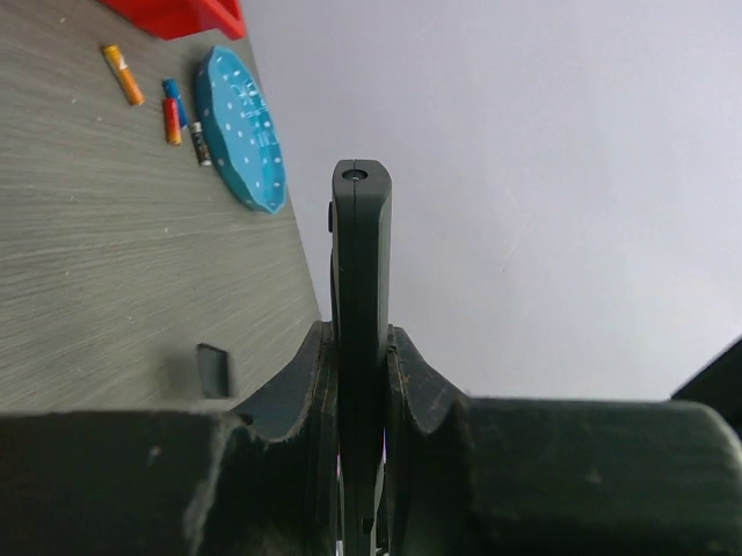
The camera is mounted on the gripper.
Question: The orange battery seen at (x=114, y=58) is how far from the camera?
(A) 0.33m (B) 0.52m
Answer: (A)

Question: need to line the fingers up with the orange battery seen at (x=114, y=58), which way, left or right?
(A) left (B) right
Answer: (A)

